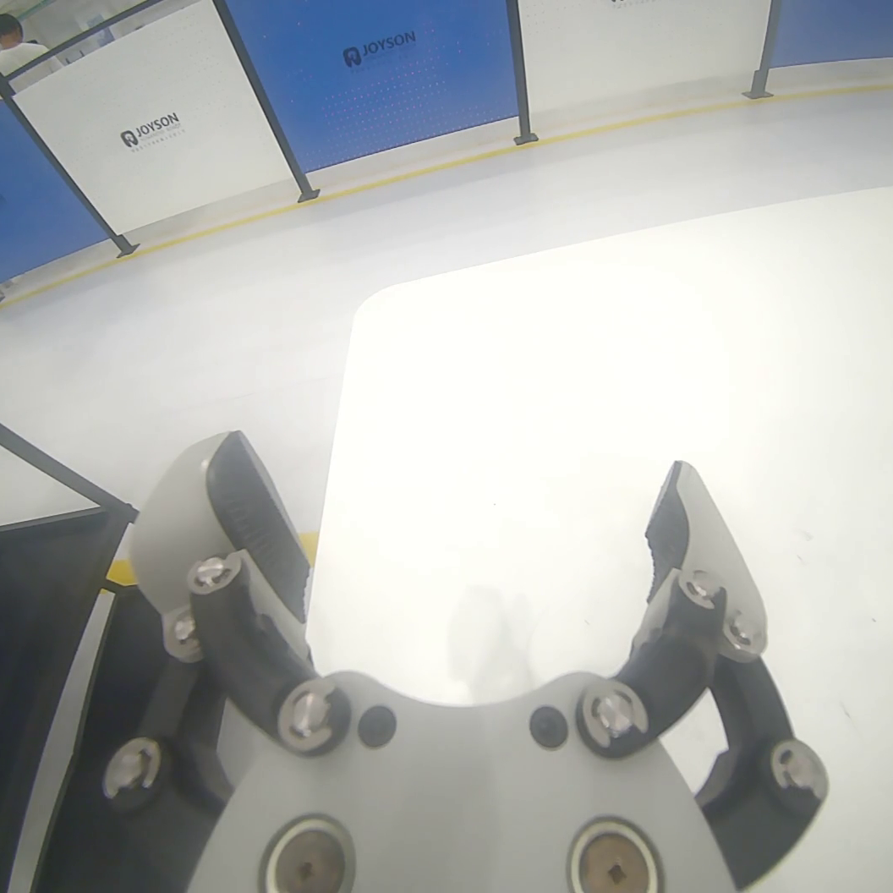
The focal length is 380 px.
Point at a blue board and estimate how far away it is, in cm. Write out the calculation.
Pixel: (355, 79)
Endpoints: (263, 85), (514, 85)
Span in the image = 514 - 263 = 251 px
True span ≈ 128.7 cm
Depth = focal length × true span / span in the image = 380 × 128.7 / 251 = 194.8 cm
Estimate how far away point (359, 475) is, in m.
0.314
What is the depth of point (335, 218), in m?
2.192
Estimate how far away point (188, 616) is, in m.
0.078
